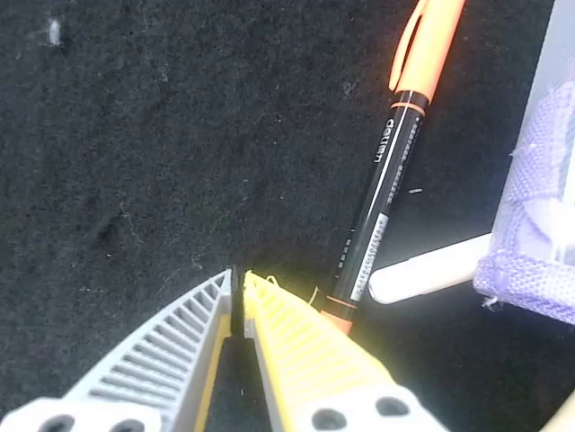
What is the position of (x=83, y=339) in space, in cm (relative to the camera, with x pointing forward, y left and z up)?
(13.7, 6.5, -4.3)

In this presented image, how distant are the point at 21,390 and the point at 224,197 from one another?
0.305ft

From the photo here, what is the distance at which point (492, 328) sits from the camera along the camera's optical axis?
5.47 inches

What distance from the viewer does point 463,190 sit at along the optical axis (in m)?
0.143

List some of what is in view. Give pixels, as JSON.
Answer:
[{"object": "white marker", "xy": [429, 267]}, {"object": "orange cap", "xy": [432, 52]}]

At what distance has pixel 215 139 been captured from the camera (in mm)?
144

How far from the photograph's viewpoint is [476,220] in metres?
0.142

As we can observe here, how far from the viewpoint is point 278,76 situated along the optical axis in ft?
0.480

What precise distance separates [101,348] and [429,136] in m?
0.134

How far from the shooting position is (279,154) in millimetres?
144

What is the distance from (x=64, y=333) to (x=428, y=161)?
0.451 feet

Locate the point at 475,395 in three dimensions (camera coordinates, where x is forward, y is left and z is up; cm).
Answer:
(13.7, -6.6, -6.2)

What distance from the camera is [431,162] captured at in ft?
0.472

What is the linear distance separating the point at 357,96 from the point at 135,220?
0.089 m

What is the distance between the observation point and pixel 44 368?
0.137 meters
